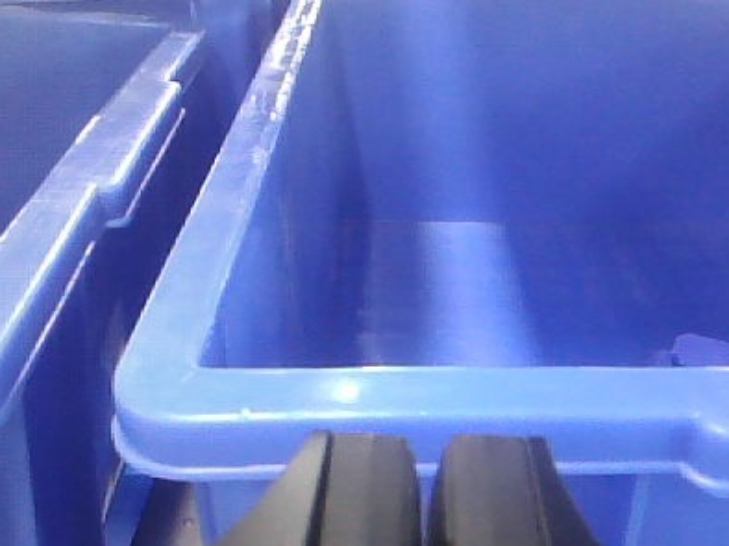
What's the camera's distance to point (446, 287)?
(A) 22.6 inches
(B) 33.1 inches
A
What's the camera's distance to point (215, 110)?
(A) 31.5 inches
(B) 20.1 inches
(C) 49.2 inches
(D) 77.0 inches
B
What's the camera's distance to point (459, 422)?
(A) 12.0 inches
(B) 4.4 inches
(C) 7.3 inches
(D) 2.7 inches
C
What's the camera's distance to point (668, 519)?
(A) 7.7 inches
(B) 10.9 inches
A
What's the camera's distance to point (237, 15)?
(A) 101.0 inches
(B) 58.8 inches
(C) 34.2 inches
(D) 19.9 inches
D
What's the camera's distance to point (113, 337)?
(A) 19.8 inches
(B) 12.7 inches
B
